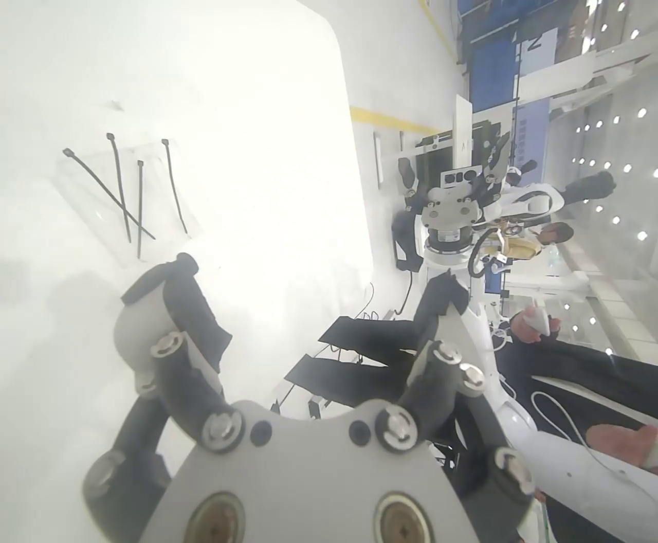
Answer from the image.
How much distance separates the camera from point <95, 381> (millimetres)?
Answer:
216mm
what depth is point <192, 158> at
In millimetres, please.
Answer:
279mm
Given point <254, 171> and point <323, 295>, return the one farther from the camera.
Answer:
Point <323, 295>
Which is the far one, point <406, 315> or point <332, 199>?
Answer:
Point <406, 315>
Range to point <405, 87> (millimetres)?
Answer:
2688mm
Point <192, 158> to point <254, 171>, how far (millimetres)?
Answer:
92mm
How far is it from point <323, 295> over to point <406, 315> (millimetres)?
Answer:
2944mm
